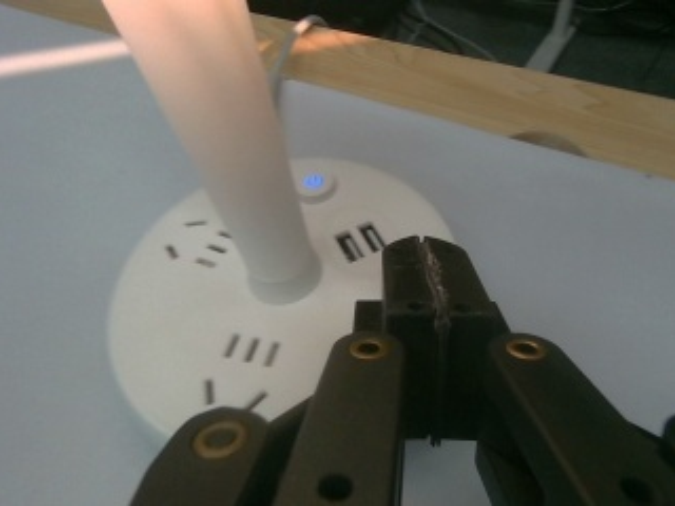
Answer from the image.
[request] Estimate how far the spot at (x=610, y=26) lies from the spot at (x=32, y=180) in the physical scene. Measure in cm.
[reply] 167.2 cm
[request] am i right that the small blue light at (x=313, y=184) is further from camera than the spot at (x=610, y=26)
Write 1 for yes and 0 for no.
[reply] 0
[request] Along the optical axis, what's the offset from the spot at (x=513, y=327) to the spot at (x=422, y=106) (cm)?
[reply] 12.3 cm
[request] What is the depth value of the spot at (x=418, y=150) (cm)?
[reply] 22.6 cm
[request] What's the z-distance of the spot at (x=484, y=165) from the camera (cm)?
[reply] 21.4 cm
